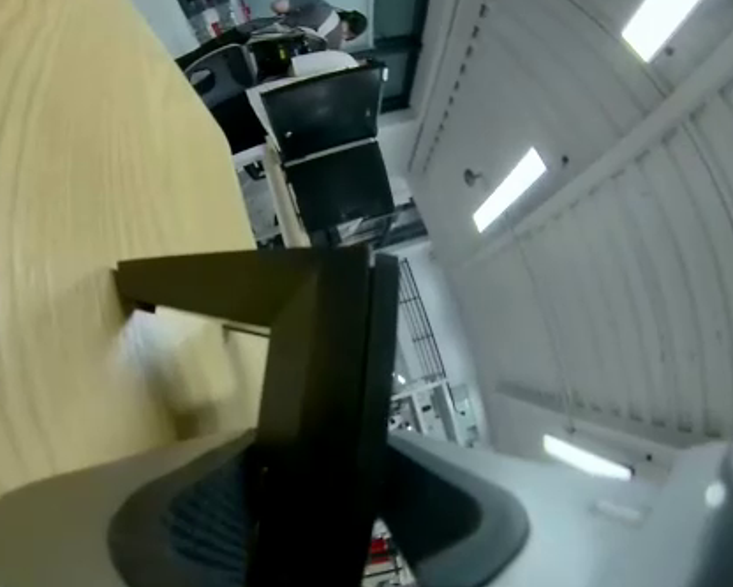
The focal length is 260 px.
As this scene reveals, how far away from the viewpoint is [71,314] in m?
0.05

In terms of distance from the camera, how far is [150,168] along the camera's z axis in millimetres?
113

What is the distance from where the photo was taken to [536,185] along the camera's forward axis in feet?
6.95

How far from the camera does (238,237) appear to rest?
10.27 inches

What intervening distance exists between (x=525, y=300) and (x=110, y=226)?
10.472 ft

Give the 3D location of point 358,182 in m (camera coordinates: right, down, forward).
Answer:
(-0.027, -0.511, 1.184)

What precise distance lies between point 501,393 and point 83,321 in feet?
13.06

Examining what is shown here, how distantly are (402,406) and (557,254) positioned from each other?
240.9cm

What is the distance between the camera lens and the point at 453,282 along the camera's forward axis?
3.94m

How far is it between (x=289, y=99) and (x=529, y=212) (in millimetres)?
2083

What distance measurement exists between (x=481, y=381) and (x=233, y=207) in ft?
13.61

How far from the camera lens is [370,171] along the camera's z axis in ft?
3.87

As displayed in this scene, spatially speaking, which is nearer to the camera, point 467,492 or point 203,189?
point 467,492

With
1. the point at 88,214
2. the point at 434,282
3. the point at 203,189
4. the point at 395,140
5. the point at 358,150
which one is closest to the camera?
the point at 88,214

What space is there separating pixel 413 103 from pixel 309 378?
3.88 m

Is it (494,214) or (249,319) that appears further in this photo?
(494,214)

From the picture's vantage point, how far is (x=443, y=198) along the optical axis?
3.78 meters

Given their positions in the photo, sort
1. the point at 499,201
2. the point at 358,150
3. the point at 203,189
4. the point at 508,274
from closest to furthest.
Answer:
the point at 203,189
the point at 358,150
the point at 499,201
the point at 508,274

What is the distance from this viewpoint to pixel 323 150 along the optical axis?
110.4cm

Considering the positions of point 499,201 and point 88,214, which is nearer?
point 88,214

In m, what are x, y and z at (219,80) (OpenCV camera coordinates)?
(-0.740, -1.185, 1.084)

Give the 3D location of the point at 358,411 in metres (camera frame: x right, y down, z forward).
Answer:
(-0.001, 0.031, 0.066)

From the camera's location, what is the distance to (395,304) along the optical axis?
74mm
